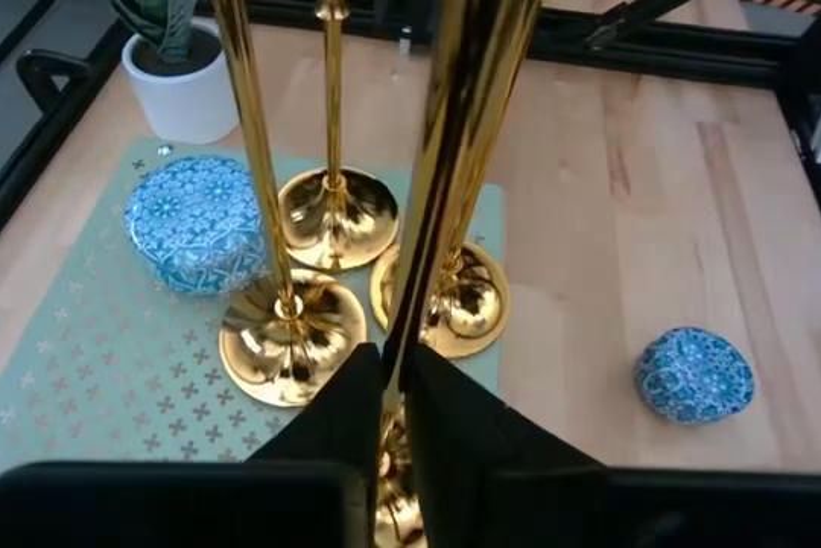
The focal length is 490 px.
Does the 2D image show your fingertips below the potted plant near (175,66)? Yes.
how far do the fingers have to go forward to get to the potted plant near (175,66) 37.9 cm.
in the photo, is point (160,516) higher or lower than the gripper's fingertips Lower.
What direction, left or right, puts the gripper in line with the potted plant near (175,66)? Left.
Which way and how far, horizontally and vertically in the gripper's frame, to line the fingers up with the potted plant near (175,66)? Left by 16.2 cm, up by 8.5 cm.
